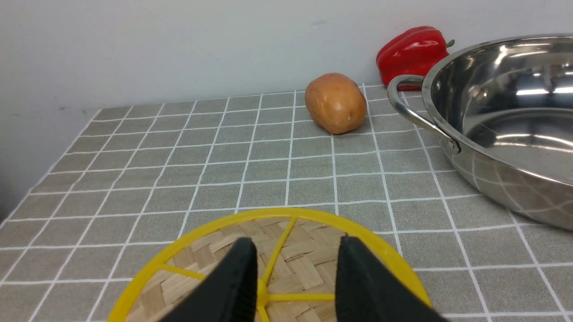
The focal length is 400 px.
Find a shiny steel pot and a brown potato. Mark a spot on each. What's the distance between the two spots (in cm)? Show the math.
Shiny steel pot: pixel (498, 86), depth ≈ 43.3 cm
Brown potato: pixel (335, 99), depth ≈ 42.8 cm
Gap in the image plane ≈ 17.5 cm
Depth gap = 43.3 - 42.8 = 0.5 cm
Straight-line distance = √(gap in the image plane² + depth gap²) = √(17.5² + 0.5²) = 17.5 cm
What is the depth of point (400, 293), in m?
0.08
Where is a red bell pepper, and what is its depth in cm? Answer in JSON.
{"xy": [408, 56], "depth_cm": 48.4}
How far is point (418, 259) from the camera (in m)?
0.30
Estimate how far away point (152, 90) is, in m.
0.59
